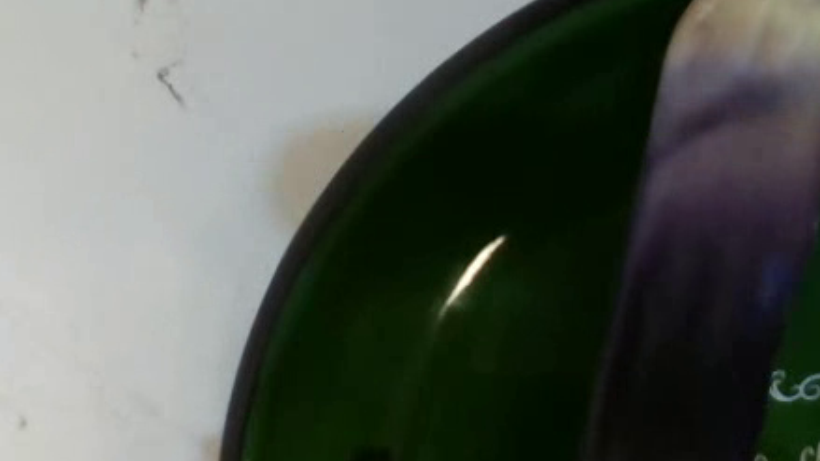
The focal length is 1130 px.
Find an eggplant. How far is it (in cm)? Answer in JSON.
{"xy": [716, 284], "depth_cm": 18.4}
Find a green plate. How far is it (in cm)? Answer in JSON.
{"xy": [396, 318], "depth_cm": 22.3}
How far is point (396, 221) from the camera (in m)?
0.215
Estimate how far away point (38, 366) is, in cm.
25.1
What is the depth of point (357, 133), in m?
0.234
